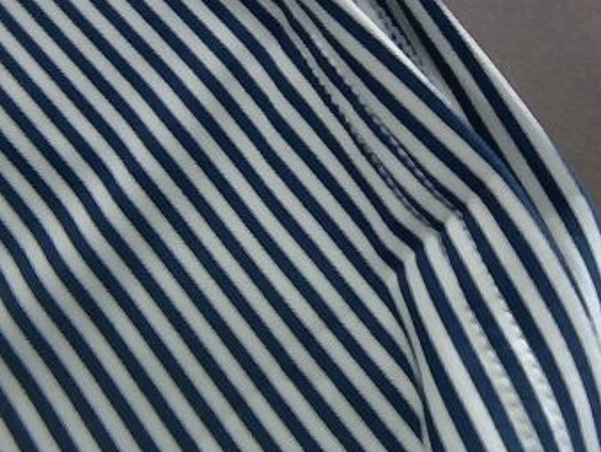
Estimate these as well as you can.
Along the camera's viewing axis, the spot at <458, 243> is 159 mm out.
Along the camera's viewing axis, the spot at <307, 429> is 158 mm out.
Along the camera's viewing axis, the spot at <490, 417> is 145 mm out.
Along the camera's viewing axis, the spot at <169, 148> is 181 mm out.
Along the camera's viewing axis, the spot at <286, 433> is 158 mm out.
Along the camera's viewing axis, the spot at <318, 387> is 161 mm out.
